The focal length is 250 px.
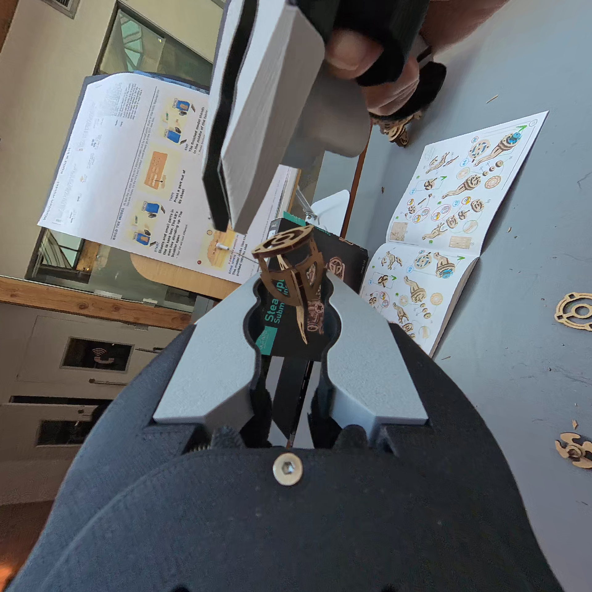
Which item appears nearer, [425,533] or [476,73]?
[425,533]

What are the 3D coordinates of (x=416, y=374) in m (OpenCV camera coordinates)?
(0.036, 0.023, 0.074)

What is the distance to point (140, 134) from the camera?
405 millimetres

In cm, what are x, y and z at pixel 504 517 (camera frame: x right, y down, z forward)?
(3.9, 4.2, 4.7)

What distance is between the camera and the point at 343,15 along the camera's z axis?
7.7 centimetres

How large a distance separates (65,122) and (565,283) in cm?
467.4

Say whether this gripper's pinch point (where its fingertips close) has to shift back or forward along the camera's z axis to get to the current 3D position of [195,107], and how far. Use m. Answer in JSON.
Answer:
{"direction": "forward", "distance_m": 0.260}

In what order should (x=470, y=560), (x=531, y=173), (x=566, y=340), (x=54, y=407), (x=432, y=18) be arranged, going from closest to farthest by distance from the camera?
1. (x=470, y=560)
2. (x=432, y=18)
3. (x=566, y=340)
4. (x=531, y=173)
5. (x=54, y=407)

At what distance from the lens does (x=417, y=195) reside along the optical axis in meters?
0.36

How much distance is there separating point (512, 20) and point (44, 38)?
495.7cm

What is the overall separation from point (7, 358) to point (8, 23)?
3.99 metres

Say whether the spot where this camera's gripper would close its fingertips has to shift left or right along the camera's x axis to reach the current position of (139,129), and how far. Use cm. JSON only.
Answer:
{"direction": "left", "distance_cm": 25.5}

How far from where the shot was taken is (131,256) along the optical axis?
409 mm

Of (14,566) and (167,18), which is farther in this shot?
(14,566)

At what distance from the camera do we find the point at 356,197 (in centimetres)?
48.8

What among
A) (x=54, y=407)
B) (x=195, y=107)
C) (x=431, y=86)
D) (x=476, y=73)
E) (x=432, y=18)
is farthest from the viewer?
(x=54, y=407)

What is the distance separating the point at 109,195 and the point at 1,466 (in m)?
5.33

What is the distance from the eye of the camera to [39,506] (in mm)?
4024

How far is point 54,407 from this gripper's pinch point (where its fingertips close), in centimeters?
500.6

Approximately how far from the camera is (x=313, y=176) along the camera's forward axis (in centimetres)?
230.8

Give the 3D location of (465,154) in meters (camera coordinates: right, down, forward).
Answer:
(0.214, -0.178, 0.313)

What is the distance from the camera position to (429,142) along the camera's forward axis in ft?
1.20

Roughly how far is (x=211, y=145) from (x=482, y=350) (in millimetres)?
290

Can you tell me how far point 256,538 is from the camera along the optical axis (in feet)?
0.14

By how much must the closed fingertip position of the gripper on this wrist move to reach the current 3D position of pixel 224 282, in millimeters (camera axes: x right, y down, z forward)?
(-122, -8, 277)

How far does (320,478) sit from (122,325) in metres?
4.84

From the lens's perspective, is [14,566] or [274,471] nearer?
[274,471]
